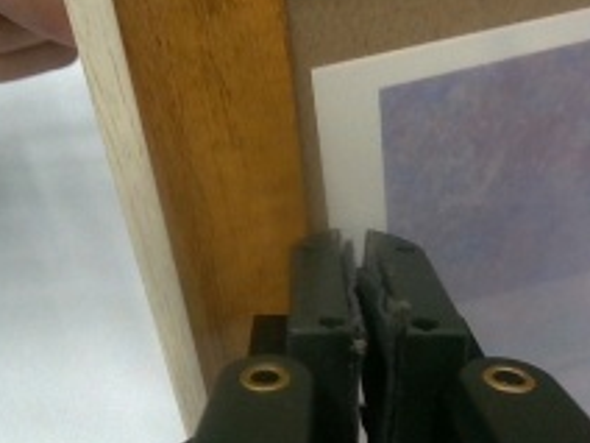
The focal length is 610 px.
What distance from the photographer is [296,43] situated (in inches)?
3.23

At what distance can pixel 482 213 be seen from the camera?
101mm

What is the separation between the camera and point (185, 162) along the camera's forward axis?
8.1 cm

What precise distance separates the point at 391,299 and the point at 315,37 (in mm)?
36

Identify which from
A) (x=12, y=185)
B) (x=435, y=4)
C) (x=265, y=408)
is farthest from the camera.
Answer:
(x=12, y=185)

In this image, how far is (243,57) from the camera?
0.079m

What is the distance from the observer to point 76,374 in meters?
0.213

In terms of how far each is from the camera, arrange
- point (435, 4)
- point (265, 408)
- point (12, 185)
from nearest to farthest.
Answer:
point (265, 408) < point (435, 4) < point (12, 185)

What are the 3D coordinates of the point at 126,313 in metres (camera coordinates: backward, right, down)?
(-0.229, -0.064, 0.035)

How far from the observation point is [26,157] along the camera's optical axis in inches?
10.89

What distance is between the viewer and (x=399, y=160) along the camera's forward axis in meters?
0.093

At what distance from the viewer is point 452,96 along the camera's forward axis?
0.295ft

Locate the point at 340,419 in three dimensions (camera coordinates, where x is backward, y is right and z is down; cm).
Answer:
(-7.5, 0.6, 2.5)

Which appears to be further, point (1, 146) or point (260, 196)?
point (1, 146)

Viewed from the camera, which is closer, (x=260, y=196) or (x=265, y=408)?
(x=265, y=408)

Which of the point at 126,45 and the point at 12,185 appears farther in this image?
the point at 12,185

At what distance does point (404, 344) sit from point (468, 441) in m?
0.013

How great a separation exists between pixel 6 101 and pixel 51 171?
0.055m

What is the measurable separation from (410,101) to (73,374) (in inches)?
6.80

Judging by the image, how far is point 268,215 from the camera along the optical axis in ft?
0.292

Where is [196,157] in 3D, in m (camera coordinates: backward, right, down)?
(-0.082, -0.013, -0.008)

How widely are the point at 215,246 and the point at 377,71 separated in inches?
1.33

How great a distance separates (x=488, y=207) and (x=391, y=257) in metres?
0.023
